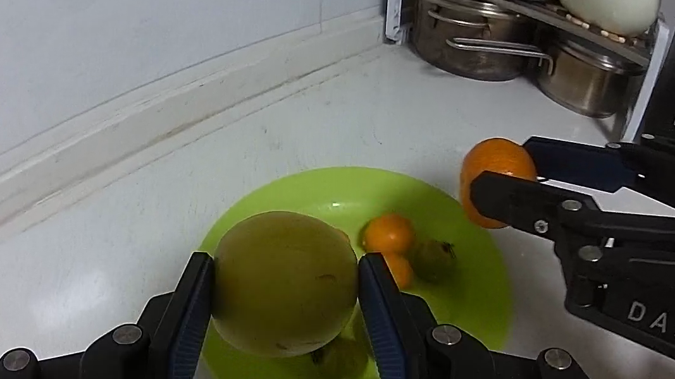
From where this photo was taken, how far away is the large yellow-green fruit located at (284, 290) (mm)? Somewhere near 97mm.
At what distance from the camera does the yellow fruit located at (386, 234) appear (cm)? I'd say 25.7cm.
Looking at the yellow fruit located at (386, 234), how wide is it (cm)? Approximately 3.6cm.
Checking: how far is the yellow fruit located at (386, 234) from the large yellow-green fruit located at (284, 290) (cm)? approx 17.4cm
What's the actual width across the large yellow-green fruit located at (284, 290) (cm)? Roughly 4.0cm.
